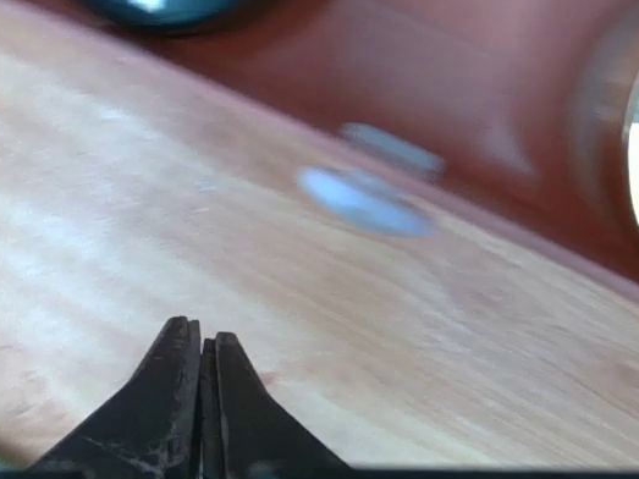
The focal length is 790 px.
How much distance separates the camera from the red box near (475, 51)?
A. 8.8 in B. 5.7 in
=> A.
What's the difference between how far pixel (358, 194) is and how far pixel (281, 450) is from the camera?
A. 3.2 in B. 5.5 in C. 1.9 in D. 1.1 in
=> B.
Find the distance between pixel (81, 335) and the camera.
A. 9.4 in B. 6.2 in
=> A.
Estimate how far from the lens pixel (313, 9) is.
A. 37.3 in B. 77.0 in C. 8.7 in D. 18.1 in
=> C.
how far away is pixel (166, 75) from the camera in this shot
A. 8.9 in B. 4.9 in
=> A.
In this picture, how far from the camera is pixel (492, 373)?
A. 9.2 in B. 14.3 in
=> A.
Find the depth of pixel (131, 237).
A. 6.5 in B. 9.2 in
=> B.
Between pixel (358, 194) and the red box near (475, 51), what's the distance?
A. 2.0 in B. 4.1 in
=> A.
